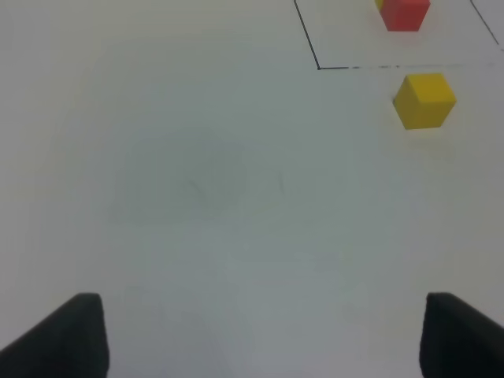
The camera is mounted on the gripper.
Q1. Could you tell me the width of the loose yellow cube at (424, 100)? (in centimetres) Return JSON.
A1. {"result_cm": 6.2}

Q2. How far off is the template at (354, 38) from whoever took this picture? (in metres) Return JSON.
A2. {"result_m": 0.567}

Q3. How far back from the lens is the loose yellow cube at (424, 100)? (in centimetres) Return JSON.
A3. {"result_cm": 46.1}

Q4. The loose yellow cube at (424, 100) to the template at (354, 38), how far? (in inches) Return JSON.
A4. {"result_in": 5.8}

